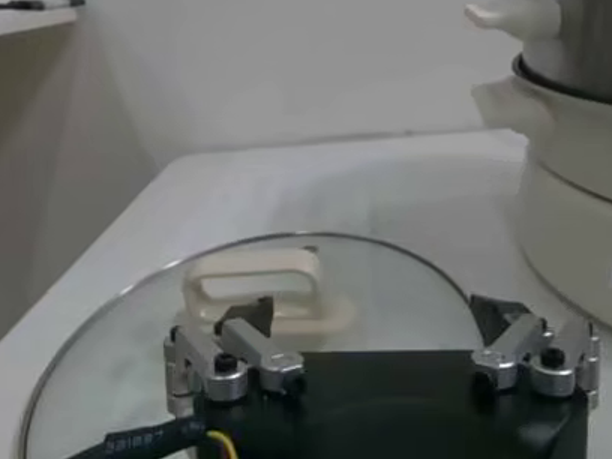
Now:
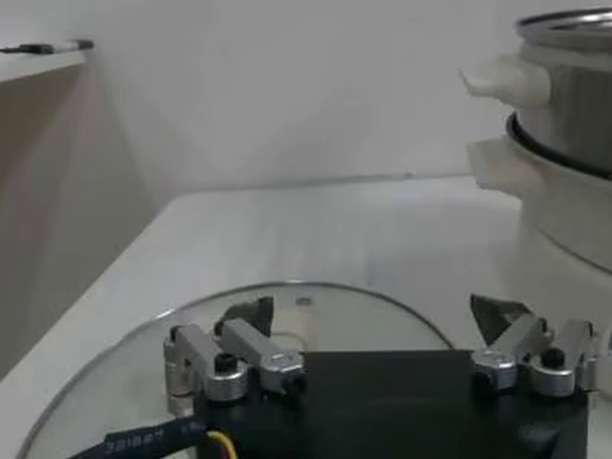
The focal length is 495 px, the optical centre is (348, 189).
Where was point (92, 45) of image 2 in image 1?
[83, 2]
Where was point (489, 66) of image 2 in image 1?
[496, 1]
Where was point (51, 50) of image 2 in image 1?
[42, 6]
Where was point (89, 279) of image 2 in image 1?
[90, 243]
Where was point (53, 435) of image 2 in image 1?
[64, 379]
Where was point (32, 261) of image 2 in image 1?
[32, 226]
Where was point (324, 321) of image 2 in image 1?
[330, 268]
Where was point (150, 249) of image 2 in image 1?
[152, 207]
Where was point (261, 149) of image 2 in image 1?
[260, 107]
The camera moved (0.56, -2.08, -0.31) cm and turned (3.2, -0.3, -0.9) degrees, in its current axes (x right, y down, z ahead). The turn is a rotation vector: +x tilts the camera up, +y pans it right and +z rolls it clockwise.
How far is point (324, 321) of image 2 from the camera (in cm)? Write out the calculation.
Match in image 1: (330, 268)
Lens distortion: small
Without the rotation = (330, 268) rotated by (-3.2, 0.3, 0.9) degrees = (331, 296)
Disparity in y = 296 - 321 = -25 px
Pixels from centre = 296 - 189 = 107 px
Depth = (focal length × move down - pixels from centre × move ahead) / disparity = (495 × (-2.08) - 107 × (-0.31)) / (-25) = (-1029.6 - (-33.17)) / (-25) = -996.43 / (-25) = 39.9 cm
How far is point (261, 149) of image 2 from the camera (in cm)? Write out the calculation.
Match in image 1: (260, 107)
Lens distortion: small
Without the rotation = (260, 107) rotated by (-3.2, 0.3, 0.9) degrees = (264, 134)
Disparity in y = 134 - 149 = -15 px
Pixels from centre = 134 - 189 = -55 px
Depth = (focal length × move down - pixels from centre × move ahead) / disparity = (495 × (-2.08) - (-55) × (-0.31)) / (-15) = (-1029.6 - 17.05) / (-15) = -1046.65 / (-15) = 69.8 cm
